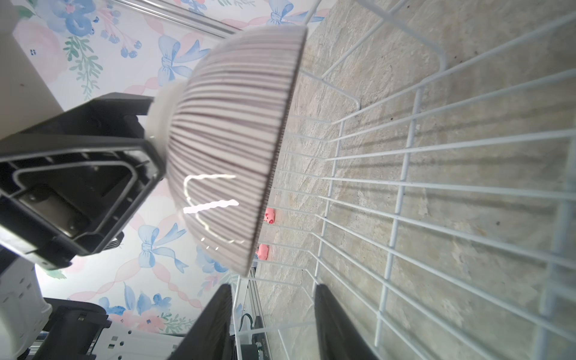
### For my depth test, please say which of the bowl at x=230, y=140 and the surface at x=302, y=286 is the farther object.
The surface at x=302, y=286.

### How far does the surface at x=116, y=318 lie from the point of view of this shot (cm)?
67.9 centimeters.

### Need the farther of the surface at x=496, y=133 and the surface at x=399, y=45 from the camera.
The surface at x=399, y=45.

